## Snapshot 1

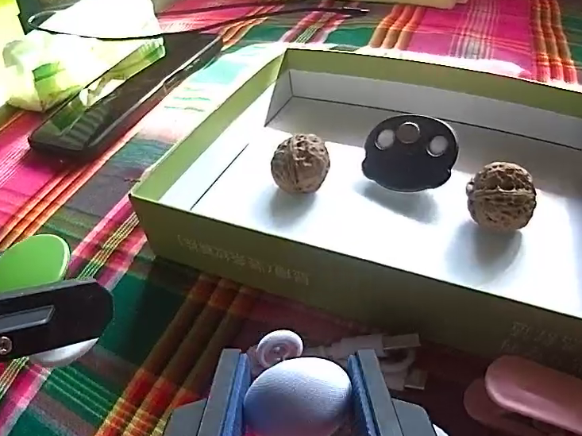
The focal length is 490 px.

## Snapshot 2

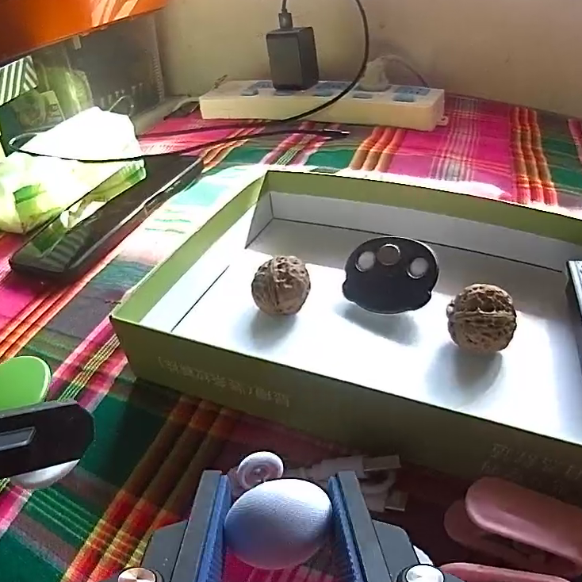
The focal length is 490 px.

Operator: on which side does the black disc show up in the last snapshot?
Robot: right
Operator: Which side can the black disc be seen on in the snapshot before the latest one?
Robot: right
